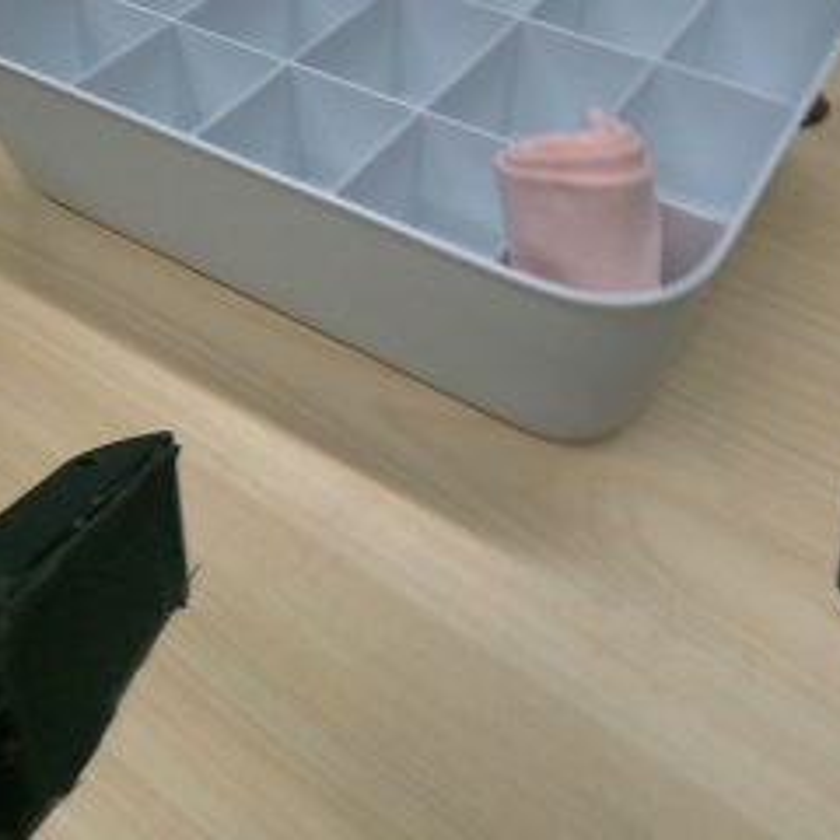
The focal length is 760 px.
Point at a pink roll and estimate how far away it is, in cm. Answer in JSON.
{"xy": [582, 211], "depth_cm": 22.8}
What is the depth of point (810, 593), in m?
0.234
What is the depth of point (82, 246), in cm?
31.9
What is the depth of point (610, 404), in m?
0.242
